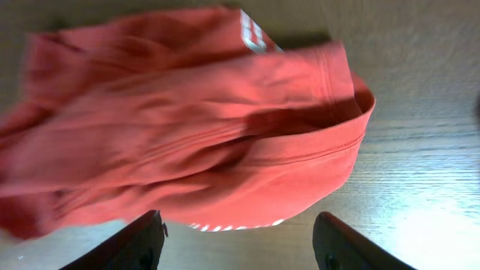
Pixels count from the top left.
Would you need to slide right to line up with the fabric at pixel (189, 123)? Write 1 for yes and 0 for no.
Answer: 0
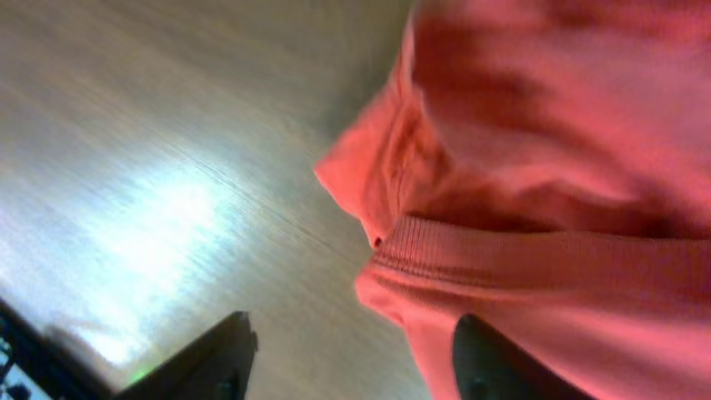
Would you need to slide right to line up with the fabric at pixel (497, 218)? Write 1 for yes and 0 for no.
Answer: 1
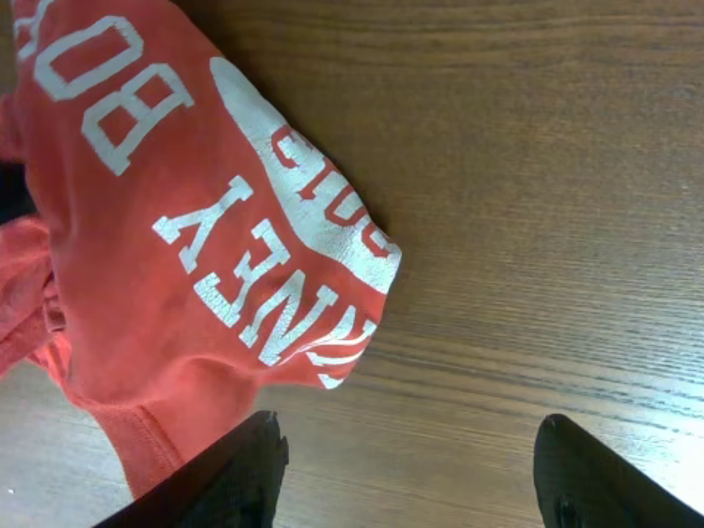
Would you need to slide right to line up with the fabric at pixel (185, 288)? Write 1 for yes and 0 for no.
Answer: 0
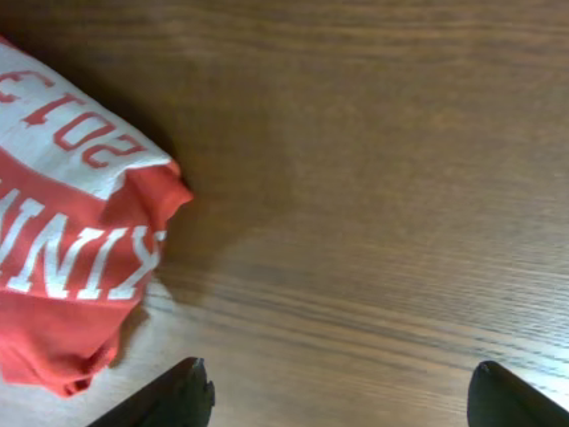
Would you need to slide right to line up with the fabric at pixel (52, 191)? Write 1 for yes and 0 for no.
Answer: 0
